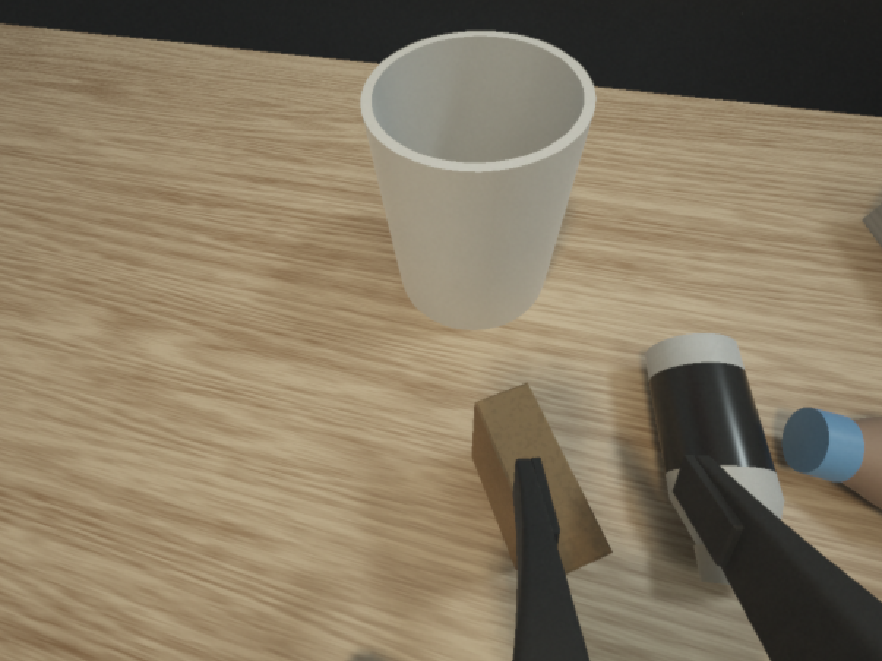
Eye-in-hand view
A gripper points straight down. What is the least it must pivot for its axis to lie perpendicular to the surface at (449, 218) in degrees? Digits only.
90
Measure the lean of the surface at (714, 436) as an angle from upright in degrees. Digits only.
66
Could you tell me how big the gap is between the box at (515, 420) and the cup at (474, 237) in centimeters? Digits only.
6.8
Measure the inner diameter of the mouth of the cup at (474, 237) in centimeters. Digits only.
8.7
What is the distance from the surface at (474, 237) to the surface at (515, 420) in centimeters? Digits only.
8.1
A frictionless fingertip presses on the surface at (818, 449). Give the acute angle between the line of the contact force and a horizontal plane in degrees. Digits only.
0
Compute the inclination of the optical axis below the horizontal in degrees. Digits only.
62
